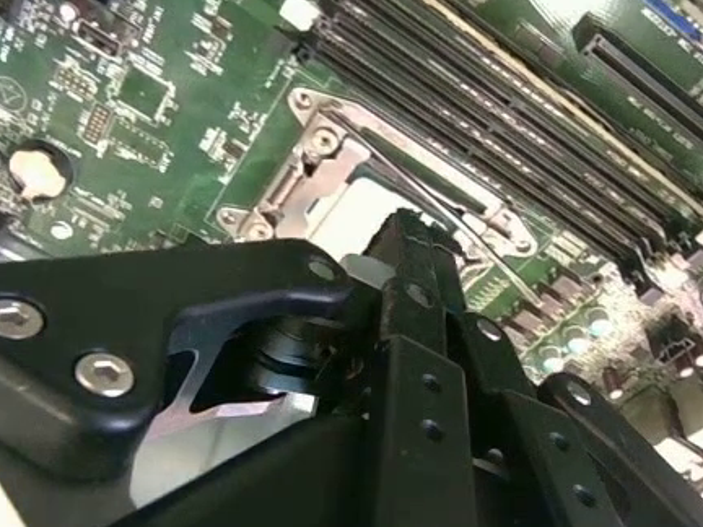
Which lies at a shorter distance from the camera: the spot at pixel 371,5 or the spot at pixel 366,238? Answer in a sentence. Answer: The spot at pixel 371,5 is closest.
Calculate the distance from the cover at 323,143 to the spot at pixel 332,480. Tell me briefly. Answer: Estimated: 153 millimeters.
Between the spot at pixel 589,165 and the spot at pixel 366,238, how far is it? Tell me briefly. Answer: Roughly 79 millimeters in a straight line.
